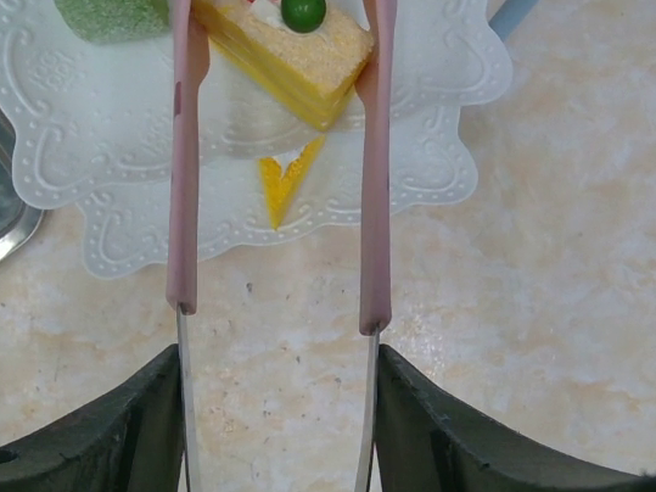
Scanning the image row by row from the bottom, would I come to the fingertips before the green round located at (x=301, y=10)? Yes.
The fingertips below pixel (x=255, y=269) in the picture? Yes.
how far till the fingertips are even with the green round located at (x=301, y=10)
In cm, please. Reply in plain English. Counting only the direction the gripper points, the green round located at (x=301, y=10) is ahead of the jaw tips by 8.6 centimetres.
